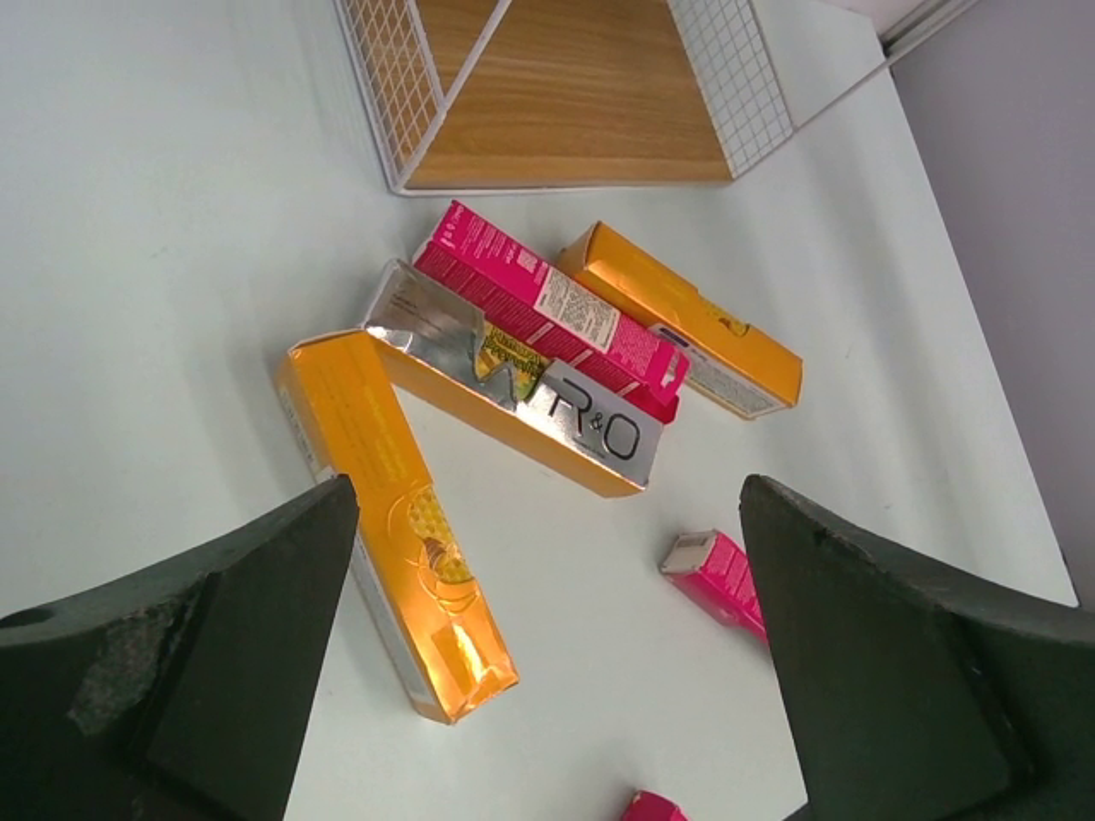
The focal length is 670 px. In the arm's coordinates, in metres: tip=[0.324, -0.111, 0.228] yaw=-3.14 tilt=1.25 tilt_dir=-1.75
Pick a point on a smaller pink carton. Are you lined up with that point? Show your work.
Smaller pink carton: at (705, 565)
Spot straight below the gripper: (337, 575)
Gap right in the picture ≈ 0.210 m
Gap up in the picture ≈ 0.012 m
Picture right, in the arm's axes = (cos(yaw), sin(yaw)) = (cos(-3.14), sin(-3.14)) = (-1.000, -0.002)
Picture up, in the arm's axes = (-sin(yaw), cos(yaw)) = (0.002, -1.000)
Move = gap right × picture right + gap up × picture up = 0.210 × (-1.000, -0.002) + 0.012 × (0.002, -1.000) = (-0.210, -0.012) m
Target = tip + move = (0.324, -0.111) + (-0.210, -0.012) = (0.114, -0.123) m
Distance to move = √((-0.210)² + (-0.012)²) = 0.210 m
Lined up (within 0.02 m)? 0.210 ≥ 0.02, so no
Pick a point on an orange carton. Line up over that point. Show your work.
Orange carton: at (420, 589)
Spot straight below the gripper: (337, 575)
Gap right in the picture ≈ 0.028 m
Gap up in the picture ≈ -0.009 m
Picture right, in the arm's axes = (cos(yaw), sin(yaw)) = (cos(-3.14), sin(-3.14)) = (-1.000, -0.002)
Picture up, in the arm's axes = (-sin(yaw), cos(yaw)) = (0.002, -1.000)
Move = gap right × picture right + gap up × picture up = 0.028 × (-1.000, -0.002) + (-0.009) × (0.002, -1.000) = (-0.028, 0.009) m
Target = tip + move = (0.324, -0.111) + (-0.028, 0.009) = (0.296, -0.102) m
Distance to move = √((-0.028)² + 0.009²) = 0.029 m
Lined up already (within 0.02 m)? 0.029 ≥ 0.02, so no
